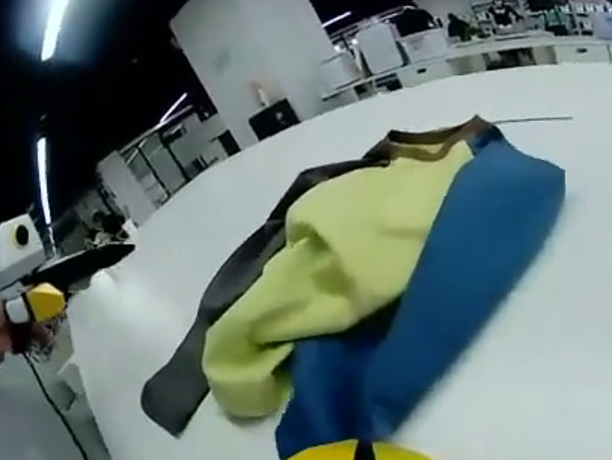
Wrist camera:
- depth of the point at (x=386, y=62) (centimeters): 219
- depth of the point at (x=192, y=451) (centimeters): 17
- depth of the point at (x=169, y=358) (centimeters): 29
- depth of the point at (x=567, y=293) (centimeters): 13
- depth of the point at (x=222, y=273) (centimeters): 33
- depth of the point at (x=269, y=35) (centimeters): 252
